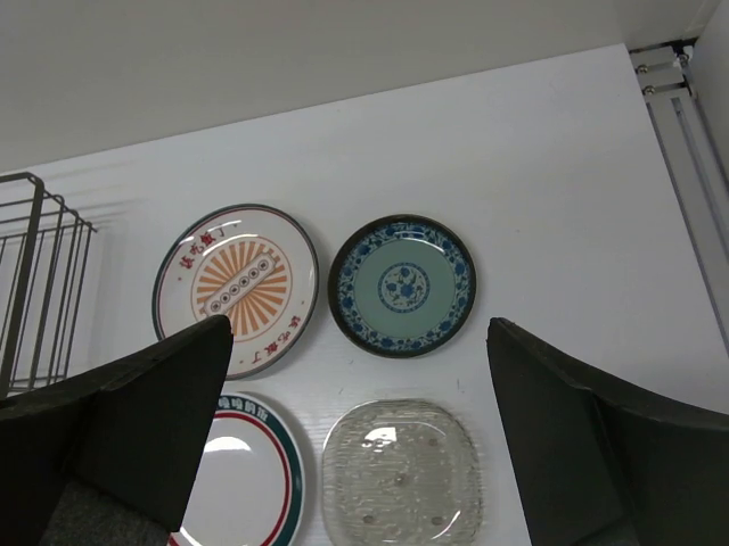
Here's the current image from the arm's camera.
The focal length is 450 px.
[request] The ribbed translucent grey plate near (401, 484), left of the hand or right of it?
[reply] right
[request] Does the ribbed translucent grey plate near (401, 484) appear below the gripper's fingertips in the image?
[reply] yes
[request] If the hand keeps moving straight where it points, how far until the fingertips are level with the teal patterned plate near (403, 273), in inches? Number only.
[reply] 9
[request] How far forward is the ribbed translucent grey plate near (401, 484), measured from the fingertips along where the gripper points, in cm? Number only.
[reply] 3
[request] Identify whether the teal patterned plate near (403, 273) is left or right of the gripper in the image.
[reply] right
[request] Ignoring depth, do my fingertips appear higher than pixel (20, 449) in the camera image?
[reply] yes
